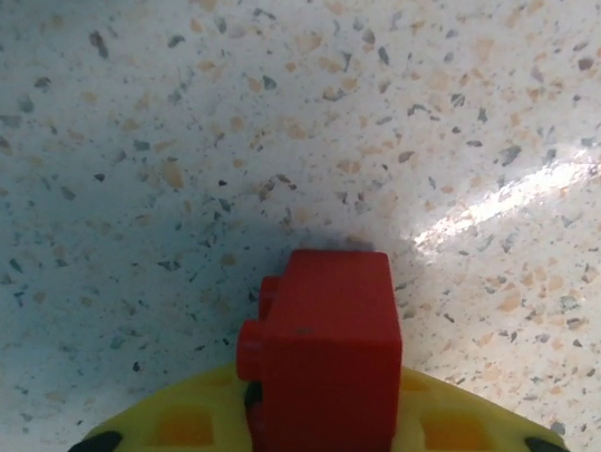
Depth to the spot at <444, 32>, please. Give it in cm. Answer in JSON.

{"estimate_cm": 7.5}

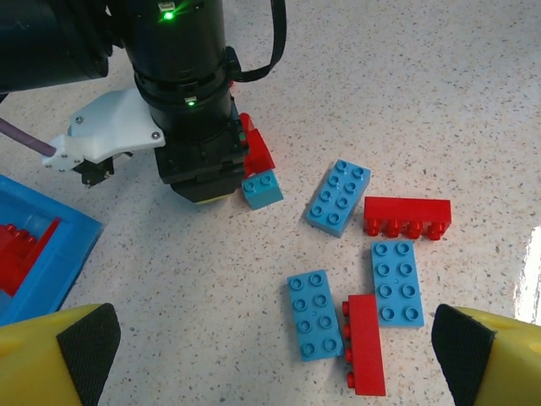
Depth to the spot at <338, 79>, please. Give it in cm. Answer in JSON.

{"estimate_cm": 36.5}

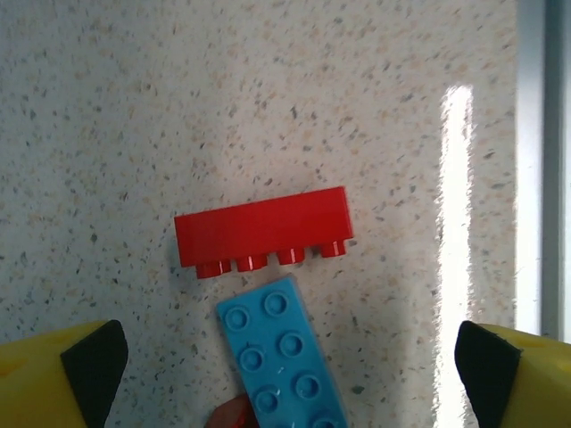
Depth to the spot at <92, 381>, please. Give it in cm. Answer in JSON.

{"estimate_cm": 7.9}

